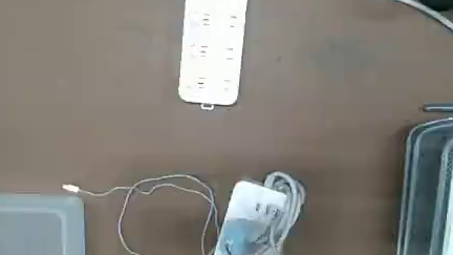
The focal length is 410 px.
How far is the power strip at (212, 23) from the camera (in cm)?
54.2
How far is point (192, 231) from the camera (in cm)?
61.0
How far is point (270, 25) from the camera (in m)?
0.556
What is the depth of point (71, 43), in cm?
56.5
